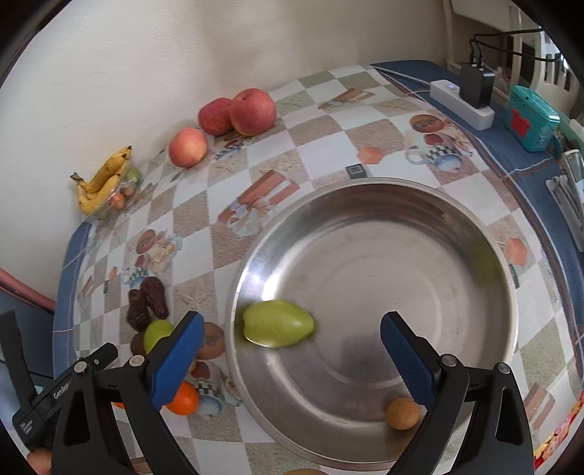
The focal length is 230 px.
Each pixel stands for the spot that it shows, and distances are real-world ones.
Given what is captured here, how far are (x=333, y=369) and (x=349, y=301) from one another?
56 mm

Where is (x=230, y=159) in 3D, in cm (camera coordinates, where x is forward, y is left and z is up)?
(29.6, 8.7, 13.3)

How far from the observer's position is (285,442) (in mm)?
111

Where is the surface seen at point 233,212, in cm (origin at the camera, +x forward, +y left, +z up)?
(25.0, 6.6, 4.4)

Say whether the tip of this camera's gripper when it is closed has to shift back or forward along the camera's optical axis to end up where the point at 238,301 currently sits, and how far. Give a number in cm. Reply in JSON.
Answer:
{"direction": "forward", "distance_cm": 4.3}

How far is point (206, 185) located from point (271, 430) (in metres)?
0.289

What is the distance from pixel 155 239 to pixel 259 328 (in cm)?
23.1

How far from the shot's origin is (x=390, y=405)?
0.120 meters

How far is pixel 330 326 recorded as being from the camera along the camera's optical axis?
0.170 metres

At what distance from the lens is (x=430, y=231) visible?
0.545ft

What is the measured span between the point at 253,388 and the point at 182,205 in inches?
10.08

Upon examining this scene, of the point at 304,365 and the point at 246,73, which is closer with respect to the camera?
the point at 304,365

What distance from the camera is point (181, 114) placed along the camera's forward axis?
37.8 cm

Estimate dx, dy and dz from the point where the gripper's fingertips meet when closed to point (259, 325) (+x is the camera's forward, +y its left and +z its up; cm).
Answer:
(2.3, 2.4, -1.6)

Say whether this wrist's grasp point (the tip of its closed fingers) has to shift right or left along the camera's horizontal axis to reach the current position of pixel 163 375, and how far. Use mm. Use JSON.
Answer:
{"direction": "left", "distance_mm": 48}

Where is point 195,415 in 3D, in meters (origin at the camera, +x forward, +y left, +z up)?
(0.164, 0.095, -0.164)

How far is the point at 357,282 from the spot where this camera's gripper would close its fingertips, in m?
0.073

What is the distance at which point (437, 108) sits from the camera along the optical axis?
235 mm

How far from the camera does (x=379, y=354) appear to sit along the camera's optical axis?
148 mm

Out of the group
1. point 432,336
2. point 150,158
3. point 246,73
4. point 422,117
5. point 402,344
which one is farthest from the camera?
point 150,158

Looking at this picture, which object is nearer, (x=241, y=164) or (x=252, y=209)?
(x=252, y=209)

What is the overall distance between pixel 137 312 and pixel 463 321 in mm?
314

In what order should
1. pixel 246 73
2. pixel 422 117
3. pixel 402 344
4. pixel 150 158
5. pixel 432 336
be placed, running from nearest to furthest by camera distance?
pixel 402 344
pixel 432 336
pixel 422 117
pixel 246 73
pixel 150 158

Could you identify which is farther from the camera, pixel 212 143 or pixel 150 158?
pixel 150 158

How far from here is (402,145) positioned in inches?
8.42

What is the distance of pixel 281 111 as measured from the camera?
0.329 meters

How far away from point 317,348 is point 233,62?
487mm
